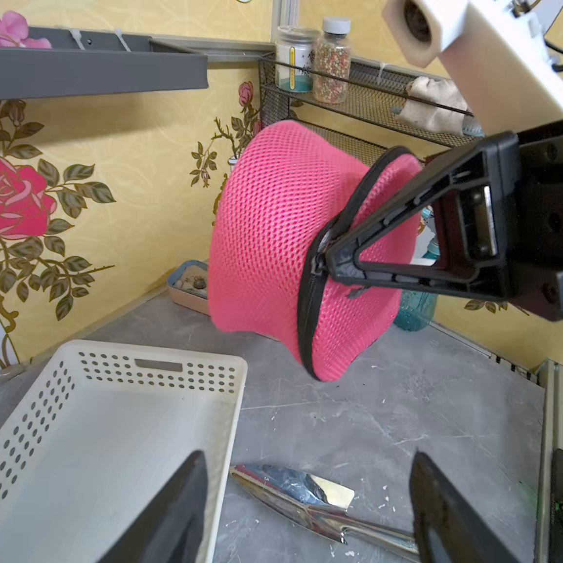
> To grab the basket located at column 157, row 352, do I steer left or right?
Left.
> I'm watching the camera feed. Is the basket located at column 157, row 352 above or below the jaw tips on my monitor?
Above.
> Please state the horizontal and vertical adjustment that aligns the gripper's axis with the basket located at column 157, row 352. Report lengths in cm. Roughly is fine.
Left 21 cm and down 20 cm.
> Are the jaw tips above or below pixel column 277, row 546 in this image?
Above.
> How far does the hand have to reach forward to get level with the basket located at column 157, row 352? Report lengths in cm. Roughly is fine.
32 cm.
